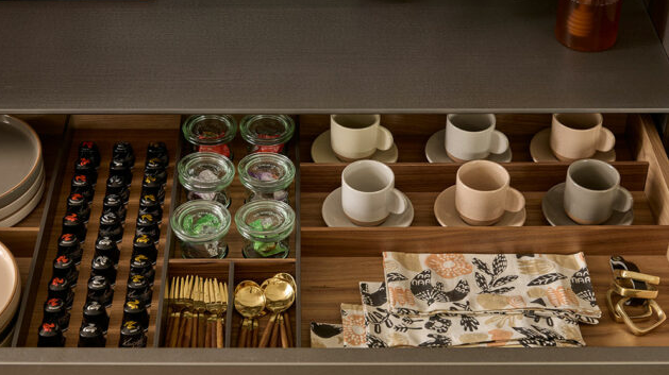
Let me check the distance from the folded napkin near x=461, y=325 to the floral patterned napkin near x=490, y=285. -> 0.08 m
Give me the range from the camera to the floral patterned napkin near x=490, y=285. -> 1.88 m
Compute the depth of the folded napkin near x=461, y=325 in camera coordinates. -> 1.84 m
Has the ceramic saucer near x=344, y=221 got more than 3.7 m of space between it and the camera? -> no
Need depth of the point at x=212, y=170 from the camera. -> 1.99 m
Depth reading at the point at x=348, y=220? -> 1.96 m
Camera distance of the point at x=301, y=51? -> 1.97 m
